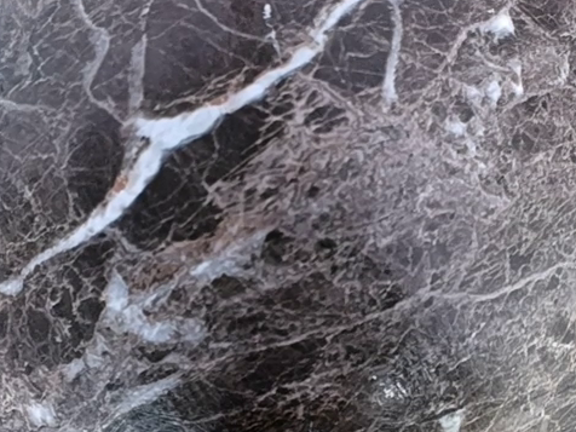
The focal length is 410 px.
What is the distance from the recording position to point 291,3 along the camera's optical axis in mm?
87

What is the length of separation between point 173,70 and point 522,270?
0.321ft

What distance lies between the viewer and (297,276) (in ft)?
0.30

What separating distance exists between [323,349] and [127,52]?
0.08 m

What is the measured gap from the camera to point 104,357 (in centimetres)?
8.9

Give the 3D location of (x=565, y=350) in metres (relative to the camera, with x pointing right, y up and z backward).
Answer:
(0.082, -0.038, -0.098)

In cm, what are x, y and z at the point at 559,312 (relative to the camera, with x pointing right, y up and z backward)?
(7.7, -2.6, -9.7)

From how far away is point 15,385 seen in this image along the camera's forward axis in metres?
0.09

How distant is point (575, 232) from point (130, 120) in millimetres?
118

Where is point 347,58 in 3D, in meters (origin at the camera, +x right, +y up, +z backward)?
(0.014, 0.036, -0.089)

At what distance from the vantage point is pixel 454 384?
3.77 inches

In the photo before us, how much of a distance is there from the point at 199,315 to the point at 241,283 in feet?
0.04

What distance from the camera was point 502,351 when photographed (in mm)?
96

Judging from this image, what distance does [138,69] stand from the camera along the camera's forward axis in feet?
0.28

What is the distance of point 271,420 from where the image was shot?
9.3cm

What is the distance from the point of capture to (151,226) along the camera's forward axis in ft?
0.29

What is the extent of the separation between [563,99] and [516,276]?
0.164ft

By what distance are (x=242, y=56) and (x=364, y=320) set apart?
2.58 inches
